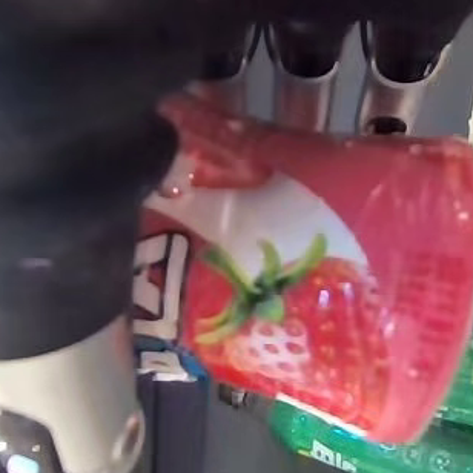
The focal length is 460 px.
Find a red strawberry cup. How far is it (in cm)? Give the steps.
Position in the image: (318, 267)
Opposite edges: (289, 399), (332, 137)
Size in pixels = √((332 - 289)² + (399 - 137)²) = 266 px
Physical size ≈ 5.3 cm
Distance = focal length × physical size / size in pixels = 460 × 5.3 / 266 = 9.2 cm
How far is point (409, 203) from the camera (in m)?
0.083
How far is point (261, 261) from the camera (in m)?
0.088
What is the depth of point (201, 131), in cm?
9.5
